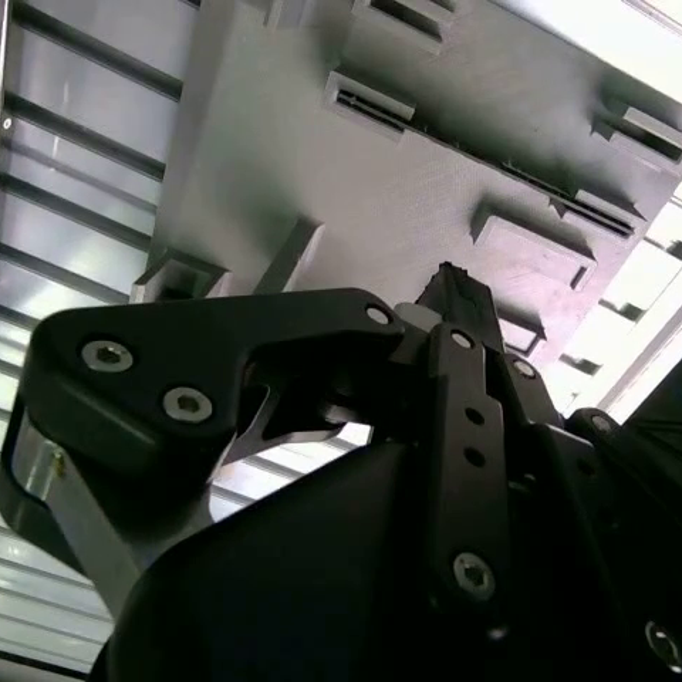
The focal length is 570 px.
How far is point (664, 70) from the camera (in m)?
0.233
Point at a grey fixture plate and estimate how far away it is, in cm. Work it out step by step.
Position in the image: (493, 103)
Opposite edges: (181, 106), (657, 212)
Apparent size = sqrt((657 - 181)**2 + (212 - 106)**2) = 488 px
Real size ~ 22.0 cm
Distance = focal length * real size / apparent size = 570 * 22.0 / 488 = 25.7 cm
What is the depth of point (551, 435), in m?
0.102
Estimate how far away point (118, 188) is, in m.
0.270
